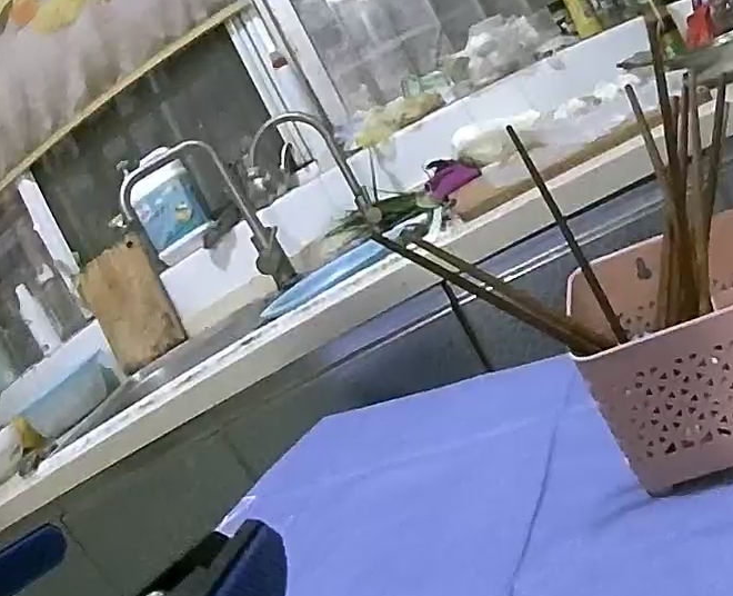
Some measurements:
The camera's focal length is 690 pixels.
From where this photo was taken, how far away is the spot at pixel (264, 427)? In inches, please.
37.2
Checking: how far is the spot at pixel (525, 264) from my camera right now? In inches, please.
33.0
What's the distance to the spot at pixel (656, 323) from the camera position? In inches, please.
15.6
How far off is the spot at pixel (680, 292) from whoever took this picture? In inches, please.
14.7
Check if the spot at pixel (14, 558) is closer to camera than the spot at pixel (505, 564).
Yep.
